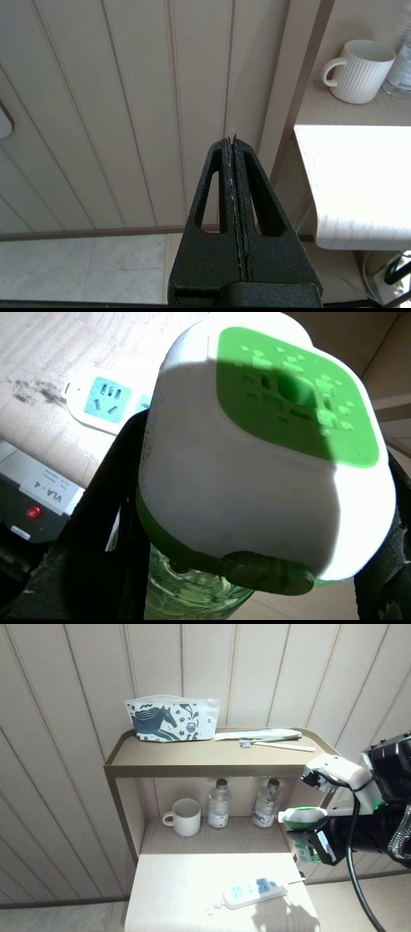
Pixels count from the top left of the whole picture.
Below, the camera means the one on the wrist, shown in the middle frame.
what depth is the white power strip seen at (102, 404) at
Give it in cm. Just the number.
36.8

what depth is the spot at (17, 322) at
Give it in cm. Just the number.
38.8

what depth is the spot at (172, 536) at
Give it in cm. Just the number.
7.5

what depth is the spot at (298, 496) at
Give it in cm. Just the number.
7.2

what depth is the spot at (103, 406) at
Give it in cm. Just the number.
36.8

what depth is the spot at (82, 459) at
Give it in cm. Just the number.
39.7

What depth would a depth sensor at the camera report for the spot at (33, 387)? Give it in cm. Just the number.
39.0

